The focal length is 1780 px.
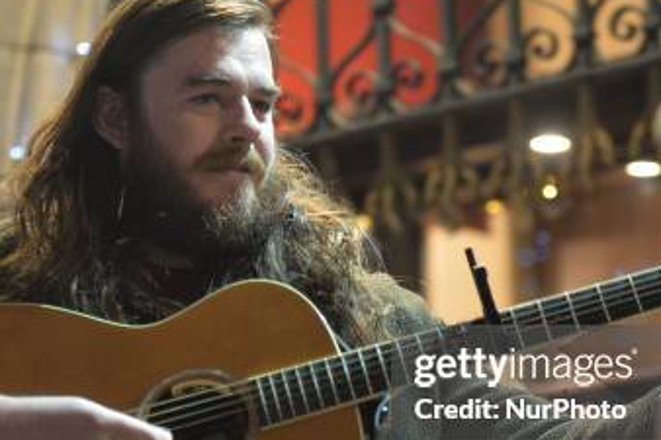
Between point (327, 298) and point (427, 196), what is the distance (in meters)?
2.30

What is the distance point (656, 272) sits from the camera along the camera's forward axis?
1.99 m

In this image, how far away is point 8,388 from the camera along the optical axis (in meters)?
2.06

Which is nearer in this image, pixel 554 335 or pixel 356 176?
pixel 554 335

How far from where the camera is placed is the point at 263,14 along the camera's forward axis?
228 centimetres

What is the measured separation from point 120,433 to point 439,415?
0.42 m

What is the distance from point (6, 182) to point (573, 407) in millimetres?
840

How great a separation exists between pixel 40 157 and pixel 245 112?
355 millimetres

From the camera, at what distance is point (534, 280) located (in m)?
4.45

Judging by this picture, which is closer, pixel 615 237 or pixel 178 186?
pixel 178 186

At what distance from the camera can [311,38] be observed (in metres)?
4.87

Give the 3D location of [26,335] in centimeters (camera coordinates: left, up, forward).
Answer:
(36, -14, 209)

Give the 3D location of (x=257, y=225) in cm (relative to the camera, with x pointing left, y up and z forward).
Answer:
(9, -1, 220)

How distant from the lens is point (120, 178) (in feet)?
7.69

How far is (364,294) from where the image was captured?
7.24ft

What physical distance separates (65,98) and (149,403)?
0.55 metres

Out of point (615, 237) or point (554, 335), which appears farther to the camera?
point (615, 237)

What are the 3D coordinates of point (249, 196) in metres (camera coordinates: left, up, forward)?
(0.10, 0.03, 2.19)

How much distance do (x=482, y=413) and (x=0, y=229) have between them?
66 cm

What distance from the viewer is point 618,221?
436cm

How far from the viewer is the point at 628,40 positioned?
4180 mm
